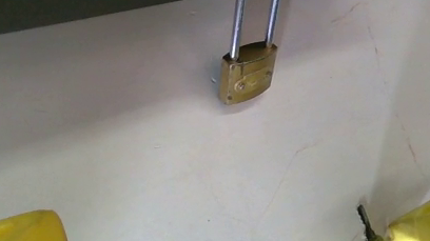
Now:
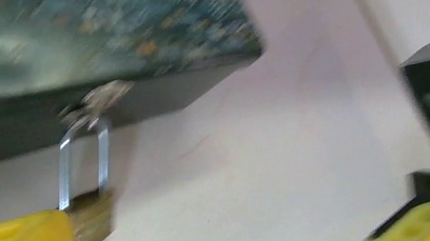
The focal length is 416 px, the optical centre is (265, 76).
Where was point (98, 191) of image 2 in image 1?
[266, 42]
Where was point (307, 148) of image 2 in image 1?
out of view
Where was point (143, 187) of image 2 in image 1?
[296, 48]
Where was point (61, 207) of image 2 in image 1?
[232, 55]
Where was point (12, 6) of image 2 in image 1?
out of view
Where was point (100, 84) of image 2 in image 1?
out of view
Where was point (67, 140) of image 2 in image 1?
out of view
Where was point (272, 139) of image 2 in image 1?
[422, 16]
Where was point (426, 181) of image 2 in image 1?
moved
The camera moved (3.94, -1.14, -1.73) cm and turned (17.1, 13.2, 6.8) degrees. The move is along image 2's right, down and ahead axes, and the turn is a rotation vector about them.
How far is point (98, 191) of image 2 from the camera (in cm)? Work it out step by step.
In image 1: (266, 42)
Lens distortion: small
Without the rotation = (266, 42) rotated by (-17.1, -13.2, -6.8) degrees = (170, 175)
Shift in x = 170 − 98 = 72 px
Pixels from centre = 170 − 265 = -95 px
Depth = (focal length × move right − pixels from centre × move ahead) ÷ shift = (416 × 3.94 − (-95) × (-1.73)) ÷ 72 = (1639.04 − 164.35) ÷ 72 = 1474.69 ÷ 72 = 20.5 cm
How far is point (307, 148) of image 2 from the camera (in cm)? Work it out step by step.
In image 1: out of view, so can't triangulate
Depth by eye ≈ 39.9 cm
